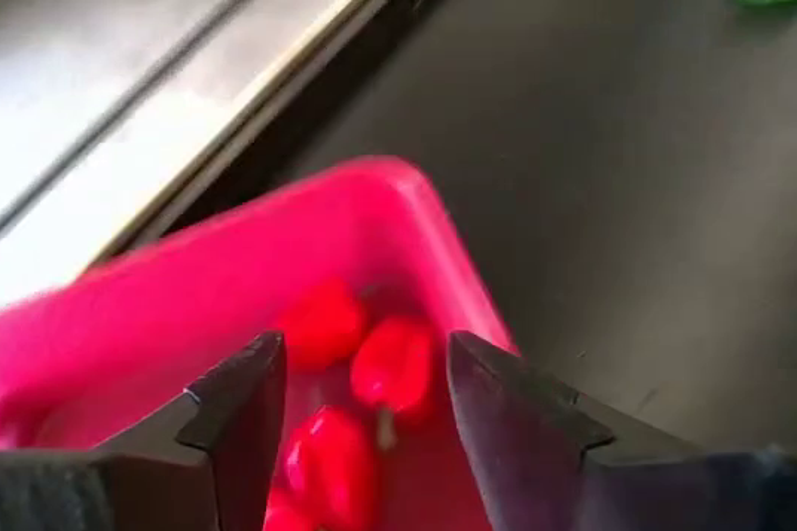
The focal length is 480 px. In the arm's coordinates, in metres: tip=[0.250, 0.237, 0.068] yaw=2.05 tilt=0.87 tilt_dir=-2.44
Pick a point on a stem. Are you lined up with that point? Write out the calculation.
Stem: pixel (387, 438)
Spot straight below the gripper: (402, 407)
Gap right in the picture ≈ -0.007 m
Gap up in the picture ≈ -0.007 m
Picture right, in the arm's axes = (cos(yaw), sin(yaw)) = (cos(2.05), sin(2.05)) = (-0.461, 0.887)
Picture up, in the arm's axes = (-sin(yaw), cos(yaw)) = (-0.887, -0.461)
Move = gap right × picture right + gap up × picture up = -0.007 × (-0.461, 0.887) + (-0.007) × (-0.887, -0.461) = (0.009, -0.003) m
Target = tip + move = (0.250, 0.237) + (0.009, -0.003) = (0.259, 0.234) m
Distance to move = √(0.009² + (-0.003)²) = 0.009 m
Lined up (within 0.02 m)? 0.009 < 0.02, so yes
